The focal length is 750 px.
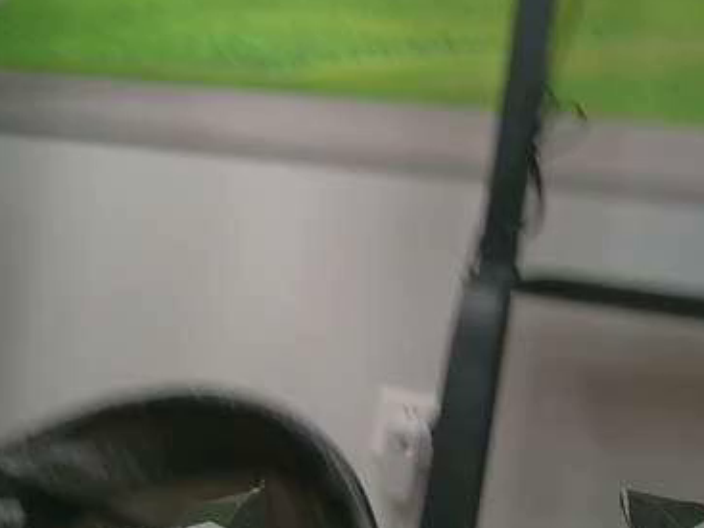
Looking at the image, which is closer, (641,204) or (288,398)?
(641,204)

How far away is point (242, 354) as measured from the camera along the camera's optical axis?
0.96 m

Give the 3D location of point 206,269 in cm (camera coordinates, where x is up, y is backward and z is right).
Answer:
(-0.9, -97.7, -18.5)

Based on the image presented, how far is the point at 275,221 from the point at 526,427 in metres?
0.40

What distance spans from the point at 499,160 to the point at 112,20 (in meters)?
0.59

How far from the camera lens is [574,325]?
83.9cm

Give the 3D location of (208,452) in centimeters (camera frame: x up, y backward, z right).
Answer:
(-9.3, -36.7, -7.0)

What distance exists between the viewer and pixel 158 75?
3.316ft

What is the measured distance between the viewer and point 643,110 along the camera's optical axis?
0.83 meters

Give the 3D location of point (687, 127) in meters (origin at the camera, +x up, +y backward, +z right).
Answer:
(0.151, -0.816, 0.370)

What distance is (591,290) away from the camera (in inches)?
21.43

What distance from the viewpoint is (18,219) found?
1062mm

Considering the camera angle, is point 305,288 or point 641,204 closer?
point 641,204

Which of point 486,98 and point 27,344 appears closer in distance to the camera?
point 486,98

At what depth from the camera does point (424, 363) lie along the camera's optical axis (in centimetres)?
88.7

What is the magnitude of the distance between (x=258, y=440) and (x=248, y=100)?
0.69 metres

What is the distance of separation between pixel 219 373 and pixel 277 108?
340mm

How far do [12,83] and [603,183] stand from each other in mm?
793

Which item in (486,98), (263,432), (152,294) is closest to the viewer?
(263,432)

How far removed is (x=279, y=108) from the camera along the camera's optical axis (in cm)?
95.9

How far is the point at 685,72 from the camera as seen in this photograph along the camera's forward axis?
0.82 metres

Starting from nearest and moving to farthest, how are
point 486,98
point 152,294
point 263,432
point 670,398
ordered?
point 263,432 < point 670,398 < point 486,98 < point 152,294

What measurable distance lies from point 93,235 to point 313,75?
36.2 centimetres
